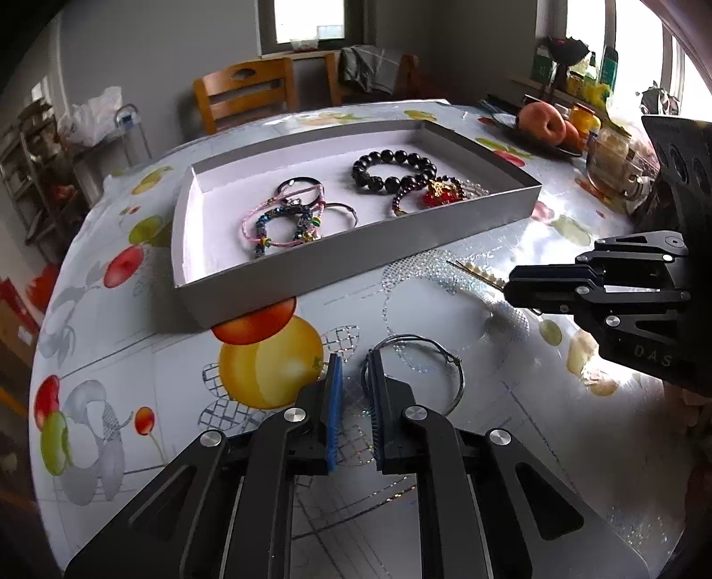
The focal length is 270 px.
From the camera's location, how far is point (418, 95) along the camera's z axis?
966mm

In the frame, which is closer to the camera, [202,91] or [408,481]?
[408,481]

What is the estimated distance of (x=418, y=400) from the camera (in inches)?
4.69

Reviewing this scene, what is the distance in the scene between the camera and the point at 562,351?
0.130 meters

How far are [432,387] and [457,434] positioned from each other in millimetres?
54

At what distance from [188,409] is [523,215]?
0.289 meters

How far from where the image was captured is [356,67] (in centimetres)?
81.4

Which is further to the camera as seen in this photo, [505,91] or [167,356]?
[505,91]

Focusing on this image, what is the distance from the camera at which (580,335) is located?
0.136 m

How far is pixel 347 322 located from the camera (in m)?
0.148

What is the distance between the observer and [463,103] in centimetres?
99.3

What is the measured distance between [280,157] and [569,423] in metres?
0.332

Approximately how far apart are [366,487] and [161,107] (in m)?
1.319

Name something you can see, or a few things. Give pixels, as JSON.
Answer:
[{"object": "bangle", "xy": [438, 365]}]

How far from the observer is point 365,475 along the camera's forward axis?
97 mm

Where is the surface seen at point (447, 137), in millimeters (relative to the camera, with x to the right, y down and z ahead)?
(111, -190, 280)

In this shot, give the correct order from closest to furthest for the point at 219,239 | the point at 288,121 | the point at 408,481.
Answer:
the point at 408,481, the point at 219,239, the point at 288,121

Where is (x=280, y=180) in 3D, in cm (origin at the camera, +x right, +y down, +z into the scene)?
(-7.5, -11.4, 25.0)
